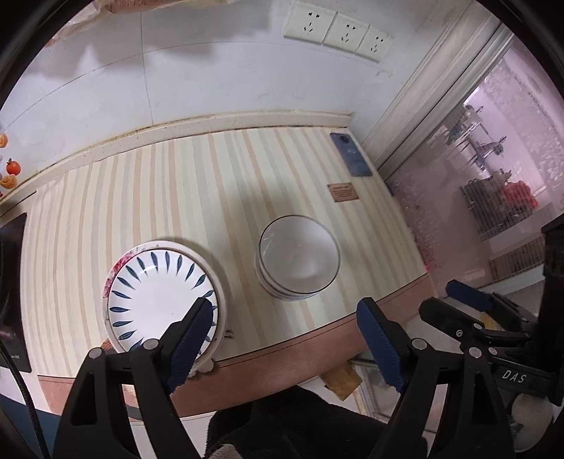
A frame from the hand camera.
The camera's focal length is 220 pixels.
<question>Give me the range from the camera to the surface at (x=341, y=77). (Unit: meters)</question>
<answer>0.409 meters</answer>
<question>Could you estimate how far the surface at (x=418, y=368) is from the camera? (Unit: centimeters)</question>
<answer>6.8 centimeters</answer>
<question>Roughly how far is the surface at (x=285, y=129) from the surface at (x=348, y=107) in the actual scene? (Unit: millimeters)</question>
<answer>203 millimeters</answer>
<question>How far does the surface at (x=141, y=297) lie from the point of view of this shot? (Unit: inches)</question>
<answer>10.9 inches</answer>
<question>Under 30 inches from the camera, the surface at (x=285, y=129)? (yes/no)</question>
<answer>yes</answer>
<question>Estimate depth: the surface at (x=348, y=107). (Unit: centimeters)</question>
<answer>51.8 centimeters</answer>
